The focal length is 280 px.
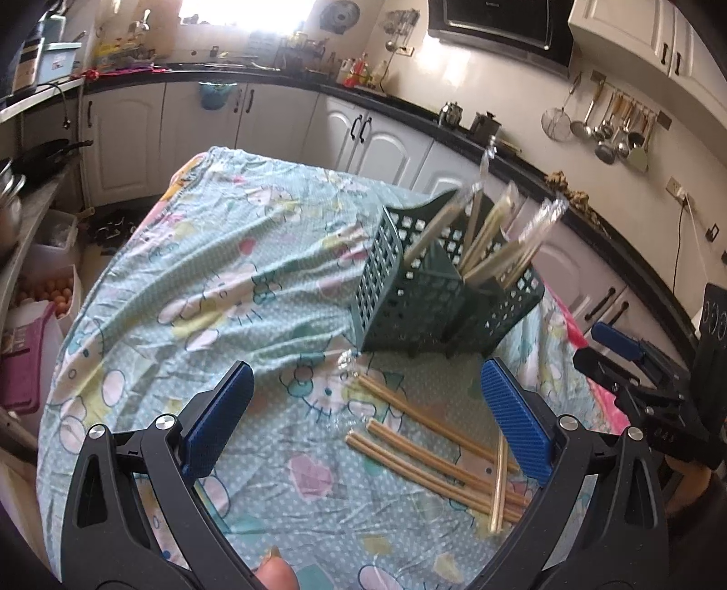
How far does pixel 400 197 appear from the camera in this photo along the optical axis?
1.970 ft

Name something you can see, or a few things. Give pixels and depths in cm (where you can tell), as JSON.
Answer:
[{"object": "teal cartoon-print cloth", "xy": [217, 281], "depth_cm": 26.6}, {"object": "dark green perforated utensil basket", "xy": [435, 290], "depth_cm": 22.5}, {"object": "black counter", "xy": [406, 107]}]

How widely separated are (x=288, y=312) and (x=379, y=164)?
991 millimetres

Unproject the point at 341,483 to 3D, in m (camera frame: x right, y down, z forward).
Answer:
(-0.016, 0.142, 0.168)

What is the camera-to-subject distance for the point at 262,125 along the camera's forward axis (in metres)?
1.205

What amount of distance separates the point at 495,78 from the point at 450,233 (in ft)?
4.658

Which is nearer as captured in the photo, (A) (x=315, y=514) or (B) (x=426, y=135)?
(A) (x=315, y=514)

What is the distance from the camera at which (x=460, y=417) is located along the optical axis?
0.795 feet

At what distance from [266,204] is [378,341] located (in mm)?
286

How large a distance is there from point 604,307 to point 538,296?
56.6 centimetres

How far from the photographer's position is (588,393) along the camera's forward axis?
0.323m

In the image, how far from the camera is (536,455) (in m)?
0.063

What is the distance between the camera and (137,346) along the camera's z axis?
0.596 ft

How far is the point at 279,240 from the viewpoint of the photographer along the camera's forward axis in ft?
1.161

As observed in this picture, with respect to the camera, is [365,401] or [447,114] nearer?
[365,401]

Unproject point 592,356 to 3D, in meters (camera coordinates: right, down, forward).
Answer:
(0.146, 0.043, 0.130)

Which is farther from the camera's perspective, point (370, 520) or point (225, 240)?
point (225, 240)

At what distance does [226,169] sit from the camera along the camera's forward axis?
0.453 meters
